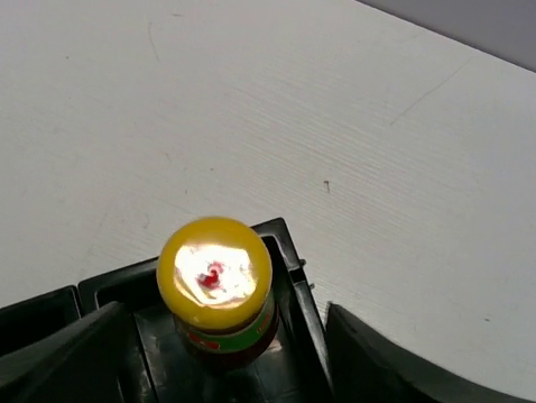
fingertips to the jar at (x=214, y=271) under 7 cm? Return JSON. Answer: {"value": true}
